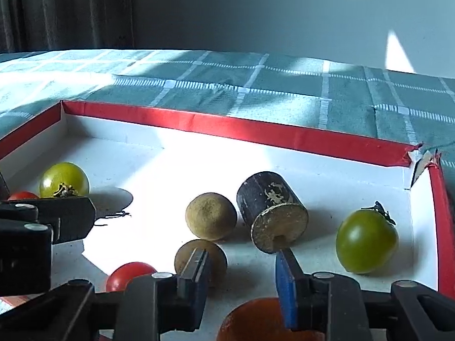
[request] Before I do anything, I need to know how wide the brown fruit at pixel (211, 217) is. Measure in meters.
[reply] 0.028m
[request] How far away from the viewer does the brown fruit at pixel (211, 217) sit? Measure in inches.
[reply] 8.1in
